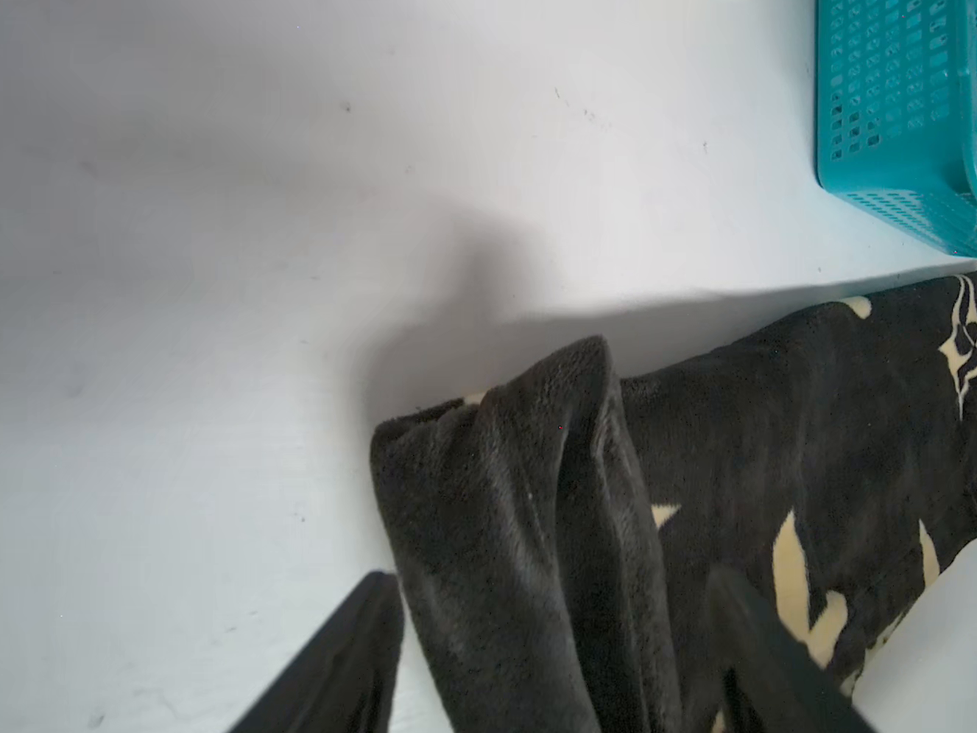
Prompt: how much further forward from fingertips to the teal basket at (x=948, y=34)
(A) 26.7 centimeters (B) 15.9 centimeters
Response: A

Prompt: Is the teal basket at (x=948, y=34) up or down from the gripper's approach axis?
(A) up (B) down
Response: A

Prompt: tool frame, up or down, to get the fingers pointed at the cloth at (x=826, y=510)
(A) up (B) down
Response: B

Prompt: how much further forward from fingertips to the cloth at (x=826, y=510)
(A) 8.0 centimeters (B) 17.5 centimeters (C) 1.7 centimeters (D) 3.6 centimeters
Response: B

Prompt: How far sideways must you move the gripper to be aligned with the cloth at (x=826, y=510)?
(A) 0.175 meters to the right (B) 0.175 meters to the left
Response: A

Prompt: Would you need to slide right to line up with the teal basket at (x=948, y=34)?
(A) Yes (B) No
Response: A

